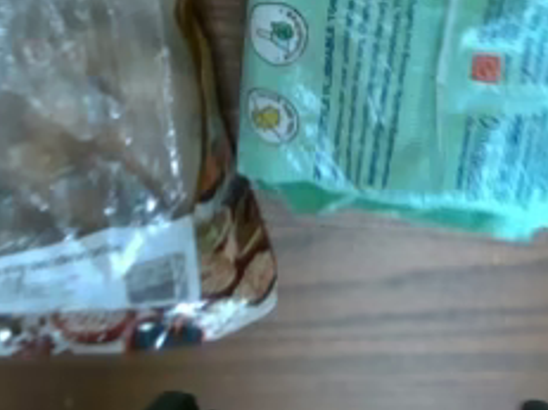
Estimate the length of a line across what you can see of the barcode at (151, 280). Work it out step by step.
Real span ≈ 1.4 cm
Edge pixels: (125, 283), (184, 277)
Span in pixels = sqrt((184 - 125)^2 + (283 - 277)^2) = 59 px
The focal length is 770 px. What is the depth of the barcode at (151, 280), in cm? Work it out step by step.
Distance from the camera = focal length * real span / span in pixels = 770 * 1.4 / 59 = 18.3 cm
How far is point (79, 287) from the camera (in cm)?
17.8
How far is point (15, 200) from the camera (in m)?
0.16
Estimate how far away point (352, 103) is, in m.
0.15
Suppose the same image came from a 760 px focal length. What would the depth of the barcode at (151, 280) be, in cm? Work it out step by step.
Distance from the camera = focal length * real span / span in pixels = 760 * 1.4 / 59 = 18.0 cm
